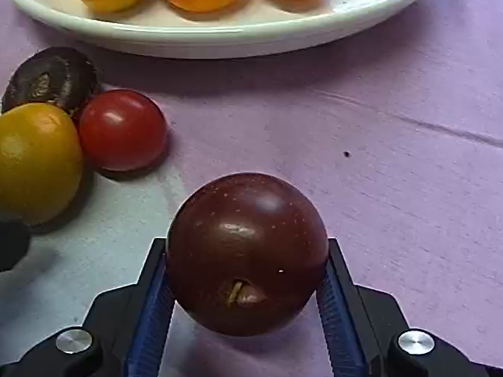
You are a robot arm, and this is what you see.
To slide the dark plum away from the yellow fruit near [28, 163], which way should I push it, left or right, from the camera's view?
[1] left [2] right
[2]

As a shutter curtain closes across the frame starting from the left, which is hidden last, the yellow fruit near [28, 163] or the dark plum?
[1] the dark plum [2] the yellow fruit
[1]

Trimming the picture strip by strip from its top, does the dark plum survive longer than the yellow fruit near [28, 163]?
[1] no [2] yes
[2]

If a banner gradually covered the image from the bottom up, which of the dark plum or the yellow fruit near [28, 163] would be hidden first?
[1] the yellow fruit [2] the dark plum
[2]

